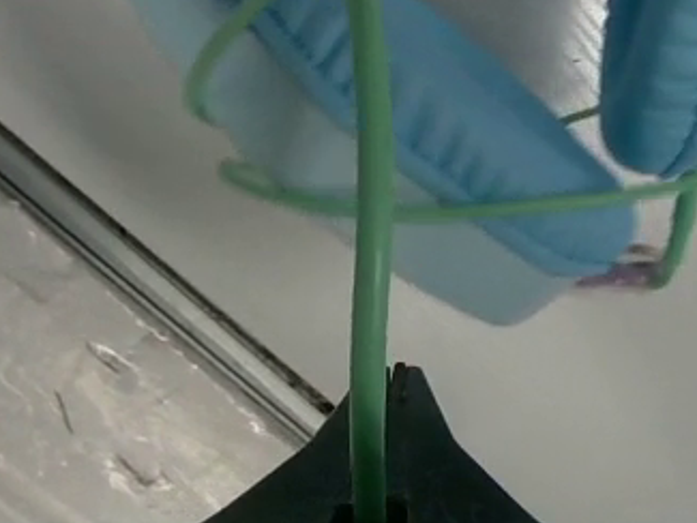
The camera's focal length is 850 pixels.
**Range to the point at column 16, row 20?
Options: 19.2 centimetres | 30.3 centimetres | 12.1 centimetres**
30.3 centimetres

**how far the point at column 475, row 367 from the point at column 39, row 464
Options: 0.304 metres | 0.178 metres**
0.178 metres

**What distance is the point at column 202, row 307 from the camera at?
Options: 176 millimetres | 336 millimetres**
336 millimetres

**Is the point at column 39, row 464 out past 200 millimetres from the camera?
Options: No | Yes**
Yes

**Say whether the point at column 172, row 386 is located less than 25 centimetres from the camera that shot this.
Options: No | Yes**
No

